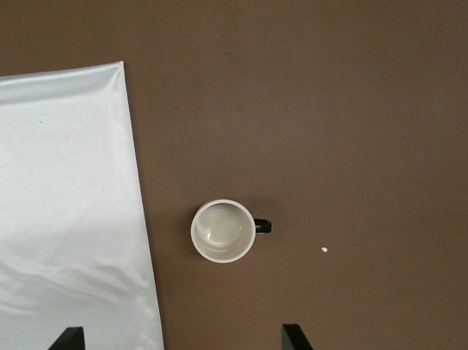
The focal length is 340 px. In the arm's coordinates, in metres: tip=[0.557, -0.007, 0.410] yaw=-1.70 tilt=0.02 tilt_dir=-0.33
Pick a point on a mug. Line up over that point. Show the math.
Mug: pixel (224, 228)
Where the gripper would land: (196, 226)
Gap right in the image ≈ 0.047 m
Gap up in the image ≈ -0.012 m
Image right, in the arm's axes = (cos(yaw), sin(yaw)) = (cos(-1.70), sin(-1.70)) = (-0.129, -0.992)
Image up, in the arm's axes = (-sin(yaw), cos(yaw)) = (0.992, -0.129)
Move = gap right × image right + gap up × image up = 0.047 × (-0.129, -0.992) + (-0.012) × (0.992, -0.129) = (-0.018, -0.045) m
New position = tip + move = (0.557, -0.007) + (-0.018, -0.045) = (0.539, -0.052) m
Length of the move = √((-0.018)² + (-0.045)²) = 0.048 m
Lined up before moving (within 0.02 m)? 0.048 ≥ 0.02, so no
